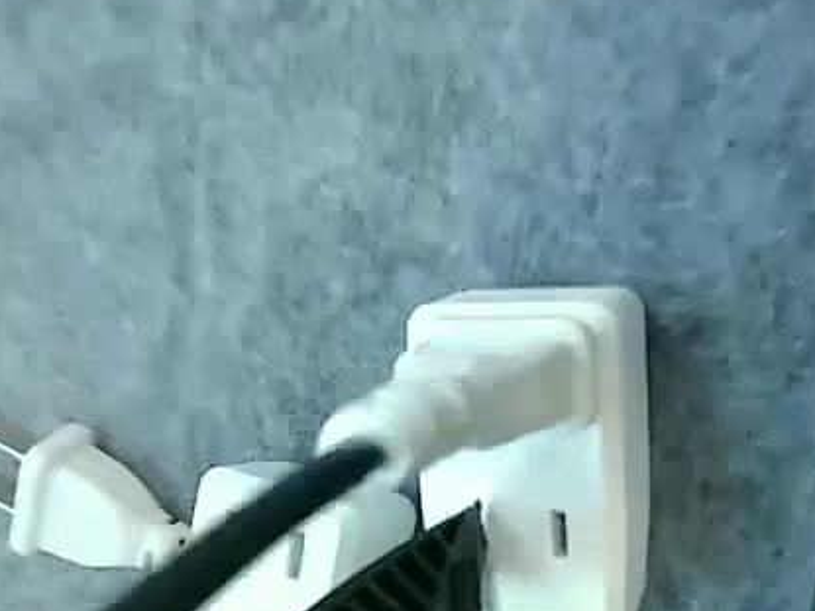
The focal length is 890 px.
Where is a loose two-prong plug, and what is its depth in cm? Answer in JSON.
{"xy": [61, 498], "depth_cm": 15.2}
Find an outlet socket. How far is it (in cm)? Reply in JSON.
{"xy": [556, 476], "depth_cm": 11.7}
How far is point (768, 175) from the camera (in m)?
0.118
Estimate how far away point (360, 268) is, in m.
0.137
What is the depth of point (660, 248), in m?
0.124
